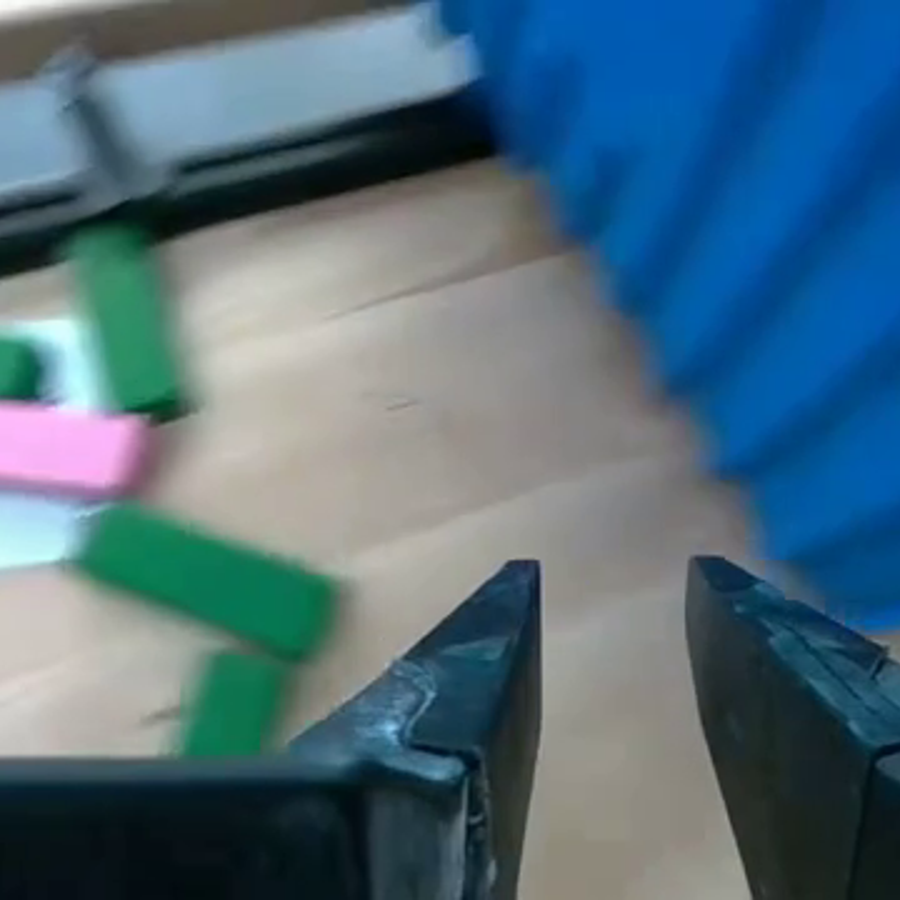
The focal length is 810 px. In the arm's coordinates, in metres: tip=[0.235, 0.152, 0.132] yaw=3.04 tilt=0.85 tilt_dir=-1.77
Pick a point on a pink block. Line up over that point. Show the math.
Pink block: pixel (3, 443)
Spot straight below the gripper: (539, 756)
Gap right in the image ≈ -0.162 m
Gap up in the image ≈ 0.084 m
Image right, in the arm's axes = (cos(yaw), sin(yaw)) = (cos(3.04), sin(3.04)) = (-0.995, 0.101)
Image up, in the arm's axes = (-sin(yaw), cos(yaw)) = (-0.101, -0.995)
Move = gap right * image right + gap up * image up = -0.162 * (-0.995, 0.101) + 0.084 * (-0.101, -0.995) = (0.153, -0.100) m
Goal = tip + move = (0.235, 0.152) + (0.153, -0.100) = (0.388, 0.052) m
Distance to move = sqrt(0.153^2 + (-0.100)^2) = 0.183 m
Lined up before moving (within 0.02 m)? 0.183 >= 0.02, so no
